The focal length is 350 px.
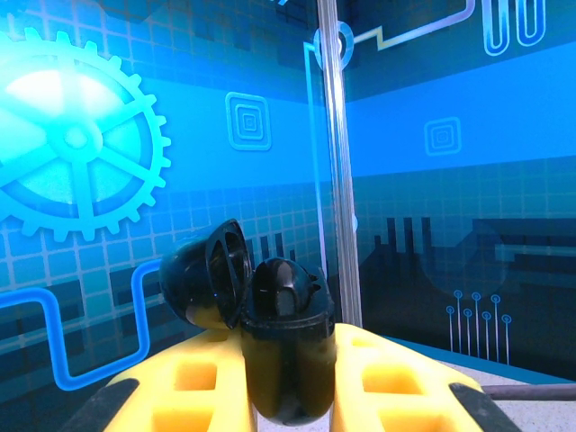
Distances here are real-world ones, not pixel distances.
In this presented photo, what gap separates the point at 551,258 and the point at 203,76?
0.727 meters

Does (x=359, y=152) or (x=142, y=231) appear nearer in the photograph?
(x=142, y=231)

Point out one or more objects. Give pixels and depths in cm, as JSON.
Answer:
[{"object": "black case", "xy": [286, 356], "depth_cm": 6.5}]

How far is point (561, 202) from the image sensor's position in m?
0.622

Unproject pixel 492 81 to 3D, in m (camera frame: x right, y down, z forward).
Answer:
(0.394, -0.258, 0.668)

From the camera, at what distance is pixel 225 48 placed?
685 mm

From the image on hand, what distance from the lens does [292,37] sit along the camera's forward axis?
0.825 meters

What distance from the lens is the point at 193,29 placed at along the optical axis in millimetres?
635

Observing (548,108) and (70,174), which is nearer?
(70,174)

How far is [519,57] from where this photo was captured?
2.082 feet

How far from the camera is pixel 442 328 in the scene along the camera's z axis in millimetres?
797

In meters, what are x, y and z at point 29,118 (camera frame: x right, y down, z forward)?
(-0.339, -0.127, 0.454)

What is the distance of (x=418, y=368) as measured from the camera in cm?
6.6

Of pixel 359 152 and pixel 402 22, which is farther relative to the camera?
pixel 359 152

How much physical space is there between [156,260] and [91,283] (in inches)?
3.99

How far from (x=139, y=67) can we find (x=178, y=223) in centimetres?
26.1

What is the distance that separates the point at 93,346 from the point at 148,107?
37.7 cm

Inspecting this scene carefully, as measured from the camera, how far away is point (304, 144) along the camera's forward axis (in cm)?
84.8
